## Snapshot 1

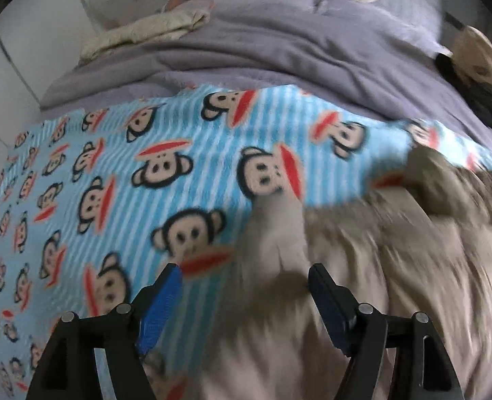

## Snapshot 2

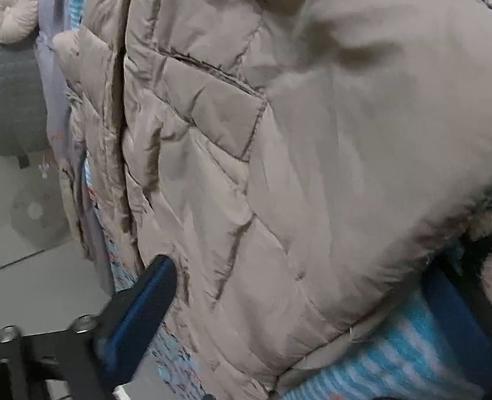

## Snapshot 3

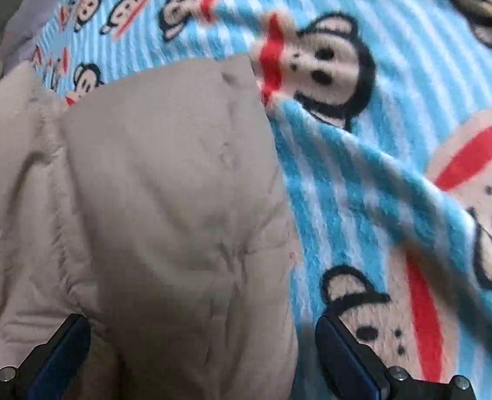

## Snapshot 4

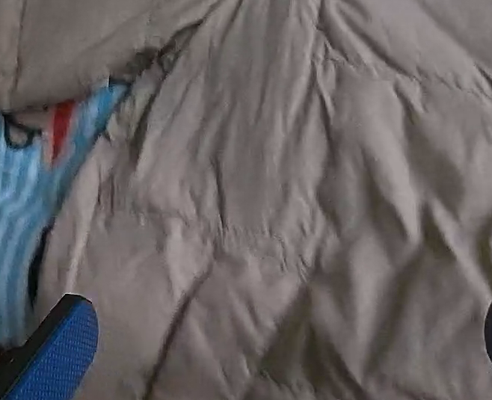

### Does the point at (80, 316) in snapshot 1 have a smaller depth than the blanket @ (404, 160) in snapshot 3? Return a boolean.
False

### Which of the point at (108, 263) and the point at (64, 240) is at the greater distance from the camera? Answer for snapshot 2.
The point at (64, 240)

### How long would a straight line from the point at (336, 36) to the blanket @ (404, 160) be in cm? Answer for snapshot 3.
6.5 cm

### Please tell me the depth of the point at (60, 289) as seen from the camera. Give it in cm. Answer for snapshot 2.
202.3 cm

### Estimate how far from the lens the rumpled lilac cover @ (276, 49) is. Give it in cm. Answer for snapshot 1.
31.2 cm

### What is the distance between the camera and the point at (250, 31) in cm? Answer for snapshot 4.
22.3 cm

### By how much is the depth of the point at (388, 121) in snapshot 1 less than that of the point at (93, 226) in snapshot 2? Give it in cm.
75.0 cm

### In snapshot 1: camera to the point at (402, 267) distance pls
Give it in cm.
11.0 cm

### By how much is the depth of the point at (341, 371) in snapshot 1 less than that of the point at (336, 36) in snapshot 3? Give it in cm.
2.5 cm

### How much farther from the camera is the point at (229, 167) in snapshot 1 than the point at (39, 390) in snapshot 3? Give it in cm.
17.8 cm

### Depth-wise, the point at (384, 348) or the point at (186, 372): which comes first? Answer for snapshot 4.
The point at (384, 348)

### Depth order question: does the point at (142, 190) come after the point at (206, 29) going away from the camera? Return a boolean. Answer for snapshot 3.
False

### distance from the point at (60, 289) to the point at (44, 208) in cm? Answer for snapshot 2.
60.9 cm

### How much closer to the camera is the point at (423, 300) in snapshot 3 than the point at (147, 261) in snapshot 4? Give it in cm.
12.1 cm

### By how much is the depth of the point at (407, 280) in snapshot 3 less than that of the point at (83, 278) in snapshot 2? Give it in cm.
205.8 cm

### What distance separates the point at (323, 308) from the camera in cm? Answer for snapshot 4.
18.6 cm

